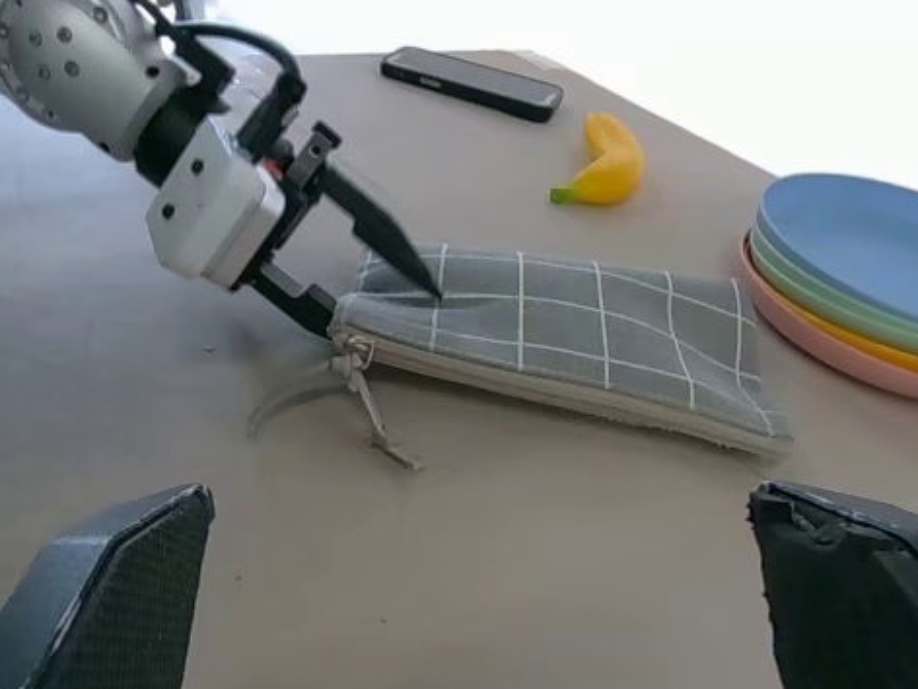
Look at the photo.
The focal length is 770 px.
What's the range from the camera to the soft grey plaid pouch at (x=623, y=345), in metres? approximately 0.374 metres
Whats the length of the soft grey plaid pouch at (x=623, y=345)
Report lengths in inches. approximately 8.5 inches
